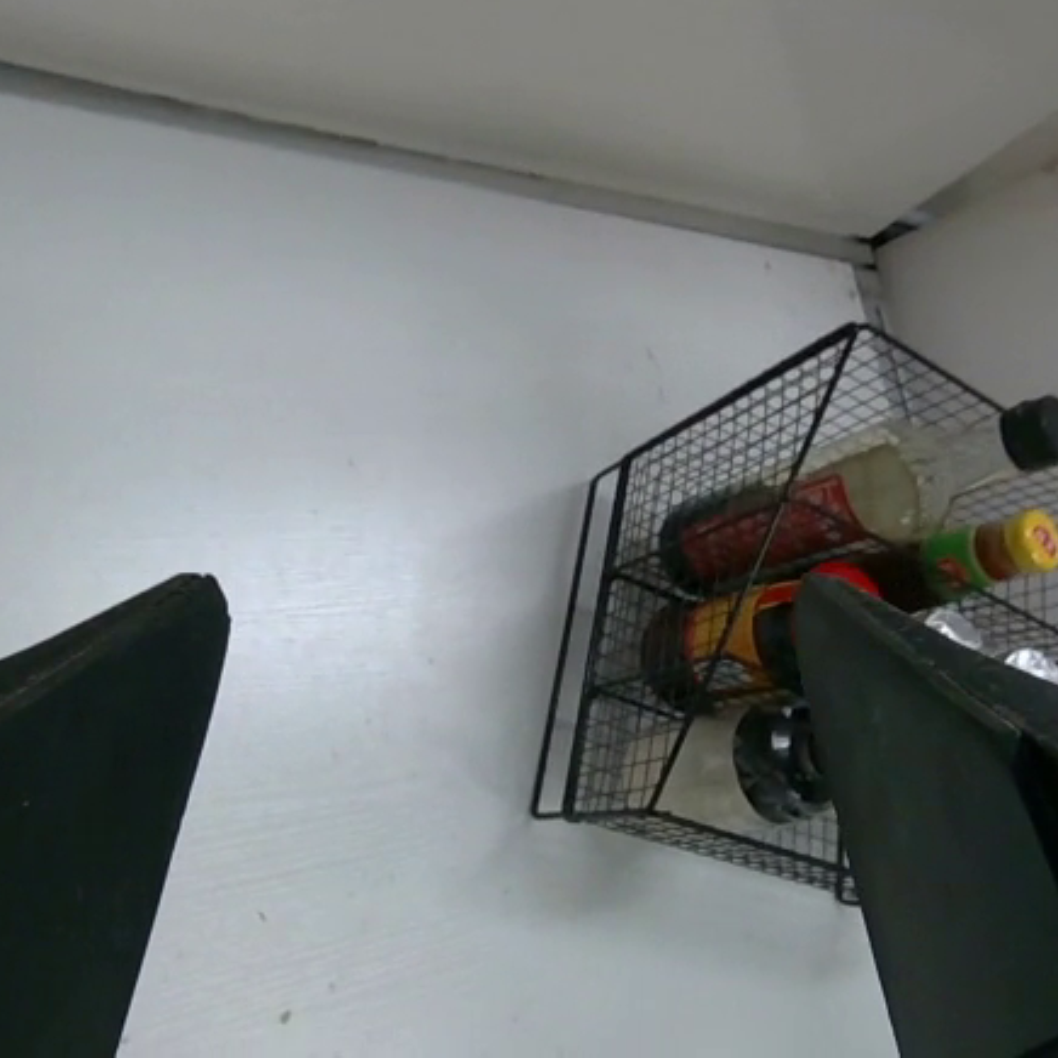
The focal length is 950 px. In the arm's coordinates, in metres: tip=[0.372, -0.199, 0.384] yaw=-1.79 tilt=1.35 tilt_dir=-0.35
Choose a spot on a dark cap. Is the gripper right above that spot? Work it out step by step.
Dark cap: at (782, 758)
Spot straight below the gripper: (132, 803)
Gap right in the image ≈ 0.265 m
Gap up in the image ≈ 0.021 m
Image right, in the arm's axes = (cos(yaw), sin(yaw)) = (cos(-1.79), sin(-1.79)) = (-0.217, -0.976)
Image up, in the arm's axes = (-sin(yaw), cos(yaw)) = (0.976, -0.217)
Move = gap right × image right + gap up × image up = 0.265 × (-0.217, -0.976) + 0.021 × (0.976, -0.217) = (-0.037, -0.263) m
Target = tip + move = (0.372, -0.199) + (-0.037, -0.263) = (0.335, -0.462) m
Distance to move = √((-0.037)² + (-0.263)²) = 0.266 m
Lined up (within 0.02 m)? 0.266 ≥ 0.02, so no
